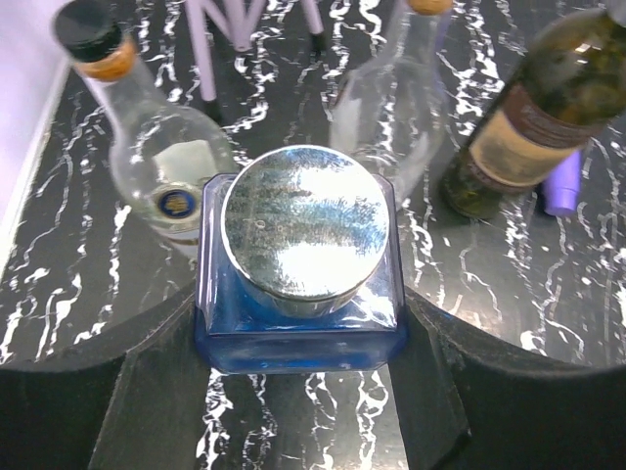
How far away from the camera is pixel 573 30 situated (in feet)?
0.739

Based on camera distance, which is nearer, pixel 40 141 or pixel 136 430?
pixel 136 430

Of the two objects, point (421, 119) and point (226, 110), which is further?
point (226, 110)

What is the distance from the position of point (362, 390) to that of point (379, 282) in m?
0.273

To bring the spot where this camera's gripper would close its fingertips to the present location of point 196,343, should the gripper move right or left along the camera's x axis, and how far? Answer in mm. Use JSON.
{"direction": "left", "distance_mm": 29}

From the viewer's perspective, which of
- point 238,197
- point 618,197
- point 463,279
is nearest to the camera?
point 238,197

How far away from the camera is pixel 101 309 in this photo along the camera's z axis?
378 mm

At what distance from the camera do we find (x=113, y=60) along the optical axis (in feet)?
0.579

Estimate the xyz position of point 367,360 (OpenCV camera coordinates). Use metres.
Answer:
(0.019, 0.038, 0.119)

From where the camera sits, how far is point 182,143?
24.5 centimetres

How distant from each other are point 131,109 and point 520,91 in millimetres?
248

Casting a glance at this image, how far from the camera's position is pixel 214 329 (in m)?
0.106

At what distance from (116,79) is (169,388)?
0.161 meters

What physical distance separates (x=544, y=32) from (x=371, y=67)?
0.112m

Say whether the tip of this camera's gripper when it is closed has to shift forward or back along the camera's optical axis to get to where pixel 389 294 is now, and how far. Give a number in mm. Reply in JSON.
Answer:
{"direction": "back", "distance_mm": 37}

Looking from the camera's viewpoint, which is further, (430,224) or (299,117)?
(299,117)

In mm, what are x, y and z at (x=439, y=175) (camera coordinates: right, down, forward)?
(148, -69, 423)

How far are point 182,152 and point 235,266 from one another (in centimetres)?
18.1

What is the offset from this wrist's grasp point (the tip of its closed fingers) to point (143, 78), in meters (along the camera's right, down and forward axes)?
(-0.084, -0.103, 0.052)

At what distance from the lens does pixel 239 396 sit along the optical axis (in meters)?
0.352

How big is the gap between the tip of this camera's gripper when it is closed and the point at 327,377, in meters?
0.236

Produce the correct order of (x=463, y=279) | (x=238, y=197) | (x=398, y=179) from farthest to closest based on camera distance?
1. (x=463, y=279)
2. (x=398, y=179)
3. (x=238, y=197)

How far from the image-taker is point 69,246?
0.400 m

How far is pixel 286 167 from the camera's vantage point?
9.7 cm

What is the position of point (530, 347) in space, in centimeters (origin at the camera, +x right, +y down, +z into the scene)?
(21.5, 10.4, 36.3)

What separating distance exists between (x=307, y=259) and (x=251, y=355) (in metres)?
0.040

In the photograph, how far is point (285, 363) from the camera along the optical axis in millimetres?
117
